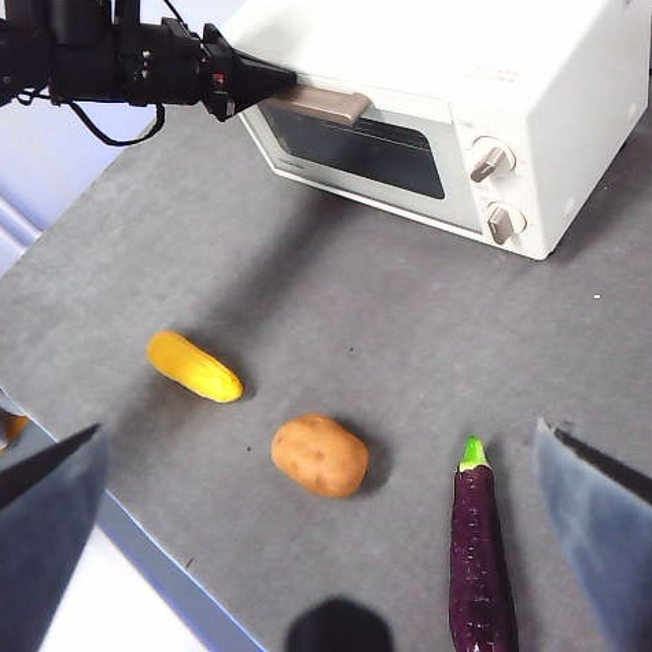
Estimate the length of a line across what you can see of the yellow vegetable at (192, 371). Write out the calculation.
True size ≈ 3.9 cm
Endpoints: (183, 385), (205, 353)
Apparent size = √((205 - 183)² + (385 - 353)²) = 39 px
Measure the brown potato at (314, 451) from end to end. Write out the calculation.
True size ≈ 8.6 cm
Endpoints: (281, 427), (360, 483)
Apparent size = √((360 - 281)² + (483 - 427)²) = 97 px
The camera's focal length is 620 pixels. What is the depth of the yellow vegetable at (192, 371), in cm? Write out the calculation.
Distance = focal length · true size / apparent size = 620 · 3.9 / 39 = 62.0 cm
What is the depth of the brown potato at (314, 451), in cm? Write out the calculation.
Distance = focal length · true size / apparent size = 620 · 8.6 / 97 = 55.0 cm
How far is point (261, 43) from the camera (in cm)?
58.6
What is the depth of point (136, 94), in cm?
48.4
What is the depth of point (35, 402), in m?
0.738
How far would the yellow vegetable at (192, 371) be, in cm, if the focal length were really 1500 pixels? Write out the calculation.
Distance = focal length · true size / apparent size = 1500 · 3.9 / 39 = 150.0 cm
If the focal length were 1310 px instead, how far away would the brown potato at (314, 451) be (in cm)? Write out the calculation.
Distance = focal length · true size / apparent size = 1310 · 8.6 / 97 = 116.1 cm
